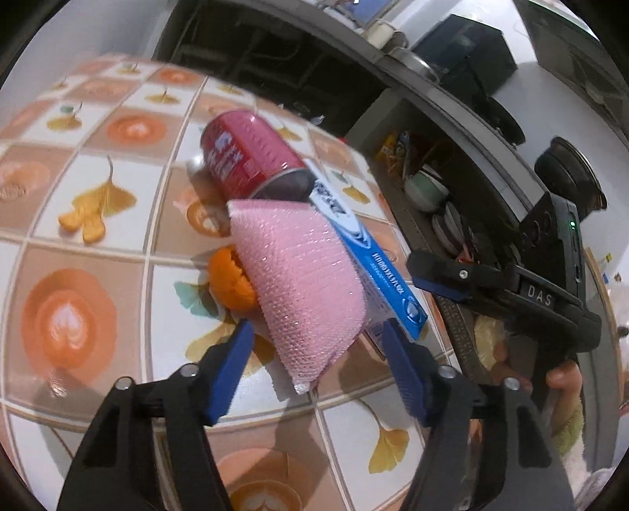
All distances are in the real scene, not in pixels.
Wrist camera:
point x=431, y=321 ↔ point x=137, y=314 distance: 291 mm
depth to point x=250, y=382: 122 mm
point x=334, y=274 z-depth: 150 mm
